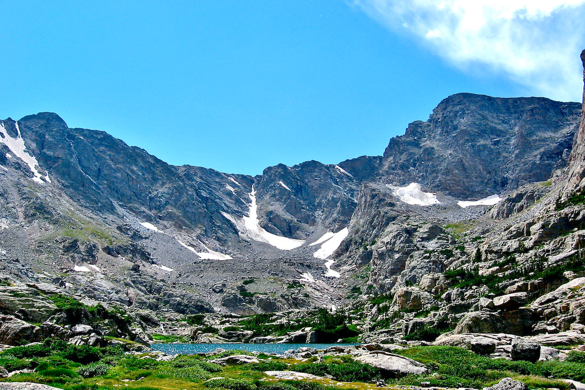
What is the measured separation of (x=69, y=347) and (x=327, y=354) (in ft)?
85.3

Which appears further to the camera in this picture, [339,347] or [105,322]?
[105,322]

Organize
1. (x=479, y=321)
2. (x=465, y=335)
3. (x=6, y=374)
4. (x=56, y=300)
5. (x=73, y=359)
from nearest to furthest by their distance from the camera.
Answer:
(x=6, y=374) → (x=73, y=359) → (x=465, y=335) → (x=479, y=321) → (x=56, y=300)

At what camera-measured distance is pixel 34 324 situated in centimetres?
4878

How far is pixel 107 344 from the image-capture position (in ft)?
160

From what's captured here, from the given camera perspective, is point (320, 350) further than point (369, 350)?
Yes

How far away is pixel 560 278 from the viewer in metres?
69.8

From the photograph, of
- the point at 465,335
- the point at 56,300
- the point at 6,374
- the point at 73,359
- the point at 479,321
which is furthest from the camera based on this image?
the point at 56,300

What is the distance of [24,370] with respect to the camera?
25.5m

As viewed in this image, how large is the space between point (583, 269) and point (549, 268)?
7811mm

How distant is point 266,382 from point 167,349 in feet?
206

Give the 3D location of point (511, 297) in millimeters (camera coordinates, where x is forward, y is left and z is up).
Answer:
(63938, -35454, -16542)

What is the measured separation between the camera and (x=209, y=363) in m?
32.0

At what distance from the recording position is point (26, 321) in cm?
5353

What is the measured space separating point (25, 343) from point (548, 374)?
48045 mm

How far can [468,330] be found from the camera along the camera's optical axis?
195 feet

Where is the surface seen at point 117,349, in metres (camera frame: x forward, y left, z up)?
(41.88, 18.59, -16.36)

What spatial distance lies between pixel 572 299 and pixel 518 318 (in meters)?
7.77

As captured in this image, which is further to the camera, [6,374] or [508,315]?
[508,315]

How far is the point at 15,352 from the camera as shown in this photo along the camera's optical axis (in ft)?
103

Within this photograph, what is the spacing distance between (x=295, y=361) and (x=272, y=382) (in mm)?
14146

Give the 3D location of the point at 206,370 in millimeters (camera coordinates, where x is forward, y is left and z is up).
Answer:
(29125, 6338, -12912)

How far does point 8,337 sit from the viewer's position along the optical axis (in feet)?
140
